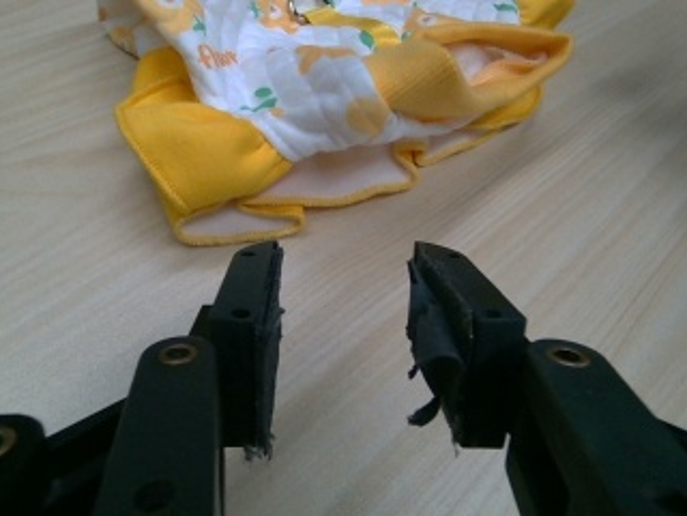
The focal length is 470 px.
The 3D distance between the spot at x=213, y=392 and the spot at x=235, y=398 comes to 0.014 m.
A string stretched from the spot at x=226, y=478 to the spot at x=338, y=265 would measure 0.078 m.
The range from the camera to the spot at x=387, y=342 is 0.156 m.
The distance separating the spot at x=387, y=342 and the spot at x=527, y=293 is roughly 0.062 m.
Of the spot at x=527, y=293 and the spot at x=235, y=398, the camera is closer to the spot at x=235, y=398.
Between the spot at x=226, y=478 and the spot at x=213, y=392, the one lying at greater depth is the spot at x=226, y=478.
